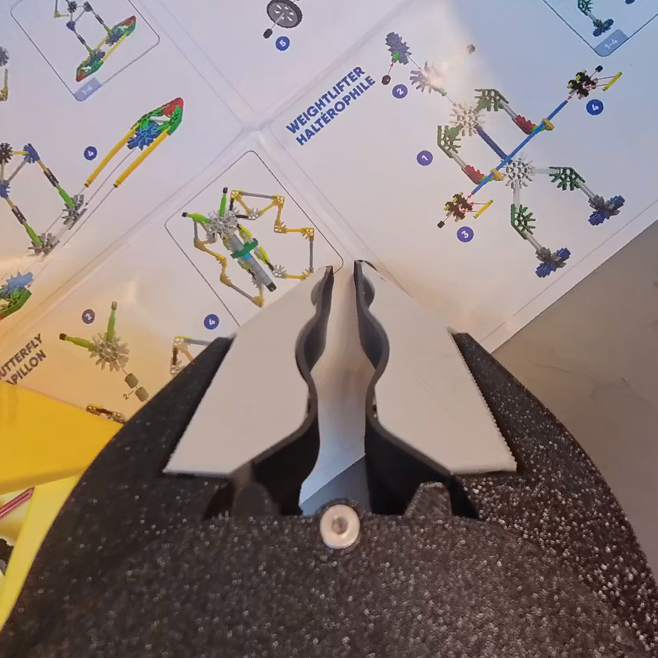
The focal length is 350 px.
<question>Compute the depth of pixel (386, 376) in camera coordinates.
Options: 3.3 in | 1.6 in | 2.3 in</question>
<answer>3.3 in</answer>
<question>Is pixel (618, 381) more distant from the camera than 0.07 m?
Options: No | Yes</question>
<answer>Yes</answer>
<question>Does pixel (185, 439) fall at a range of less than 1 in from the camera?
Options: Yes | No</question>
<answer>No</answer>
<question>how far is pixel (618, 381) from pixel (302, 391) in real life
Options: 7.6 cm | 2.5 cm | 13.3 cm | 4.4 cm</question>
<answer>13.3 cm</answer>
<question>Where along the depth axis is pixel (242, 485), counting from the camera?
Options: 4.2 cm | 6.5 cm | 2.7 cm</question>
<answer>6.5 cm</answer>
